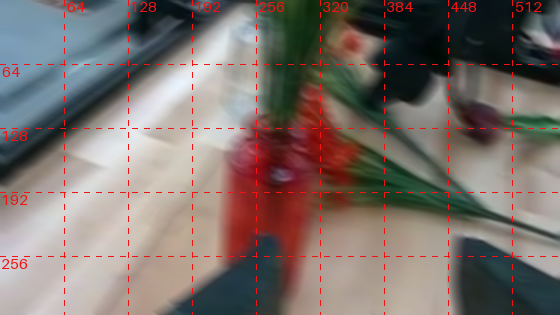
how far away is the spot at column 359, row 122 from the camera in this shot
roughly 55.5 centimeters
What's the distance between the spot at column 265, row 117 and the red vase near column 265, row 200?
roughly 4.9 centimeters
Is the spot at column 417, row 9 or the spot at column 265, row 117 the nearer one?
the spot at column 265, row 117
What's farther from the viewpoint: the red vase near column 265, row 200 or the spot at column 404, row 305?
the spot at column 404, row 305
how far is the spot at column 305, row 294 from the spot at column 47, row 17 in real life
roughly 242.7 centimeters
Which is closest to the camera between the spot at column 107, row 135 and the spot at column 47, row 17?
the spot at column 107, row 135
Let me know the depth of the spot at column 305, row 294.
roughly 38.0 centimeters
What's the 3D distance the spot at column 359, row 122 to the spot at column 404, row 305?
roughly 22.7 centimeters
